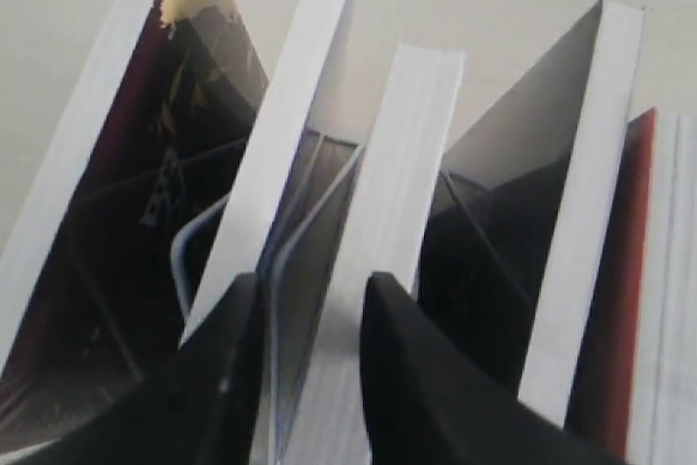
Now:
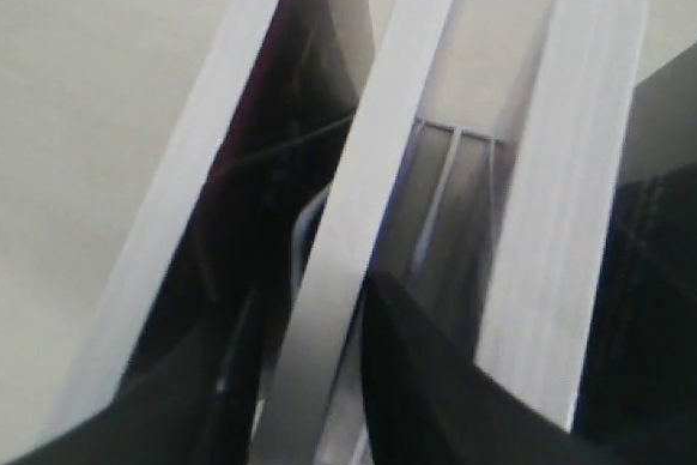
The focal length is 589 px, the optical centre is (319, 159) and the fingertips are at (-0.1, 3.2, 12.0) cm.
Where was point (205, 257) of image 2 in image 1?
[86, 270]
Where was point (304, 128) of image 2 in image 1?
[182, 155]
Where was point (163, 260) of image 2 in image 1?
[37, 267]
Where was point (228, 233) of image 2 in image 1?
[106, 248]
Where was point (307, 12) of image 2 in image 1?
[170, 55]
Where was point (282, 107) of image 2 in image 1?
[154, 136]
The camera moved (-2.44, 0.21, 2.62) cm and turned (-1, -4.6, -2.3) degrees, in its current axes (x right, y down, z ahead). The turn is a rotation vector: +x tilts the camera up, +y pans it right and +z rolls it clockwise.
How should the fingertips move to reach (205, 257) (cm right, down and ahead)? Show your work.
Same point in image 1: (86, 270)
Lens distortion: small
Corrected for the turn = (86, 270) rotated by (1, 4.6, 2.3) degrees = (136, 248)
Shift in x = 136 - 205 = -69 px
Pixels from centre = 136 - 319 = -183 px
Depth = (focal length * move right - pixels from centre * move ahead) / shift = (589 * (-2.44) - (-183) * 2.62) / (-69) = (-1437.16 - (-479.46)) / (-69) = -957.7 / (-69) = 13.9 cm
Right of the camera = (x - centre x) * depth / focal length = (205 - 319) * 13.9 / 589 = -2.7 cm
Down from the camera = (y - centre y) * depth / focal length = (257 - 159) * 13.9 / 589 = 2.3 cm
Offset = (right, down, depth) - fingertips = (-2.7, 2.3, 13.9) - (-0.1, 3.2, 12.0) = (-2.6, -0.9, 1.9) cm
Would closing now pinch that exact spot? no
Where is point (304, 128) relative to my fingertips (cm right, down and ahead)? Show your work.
Same point in image 1: (182, 155)
Lens distortion: small
Corrected for the turn = (182, 155) rotated by (1, 4.6, 2.3) degrees = (231, 140)
Shift in x = 231 - 304 = -73 px
Pixels from centre = 231 - 319 = -88 px
Depth = (focal length * move right - pixels from centre * move ahead) / shift = (589 * (-2.44) - (-88) * 2.62) / (-73) = (-1437.16 - (-230.56)) / (-73) = -1206.6 / (-73) = 16.5 cm
Right of the camera = (x - centre x) * depth / focal length = (304 - 319) * 16.5 / 589 = -0.4 cm
Down from the camera = (y - centre y) * depth / focal length = (128 - 159) * 16.5 / 589 = -0.9 cm
Offset = (right, down, depth) - fingertips = (-0.4, -0.9, 16.5) - (-0.1, 3.2, 12.0) = (-0.3, -4.1, 4.5) cm
Would closing now pinch that exact spot? no
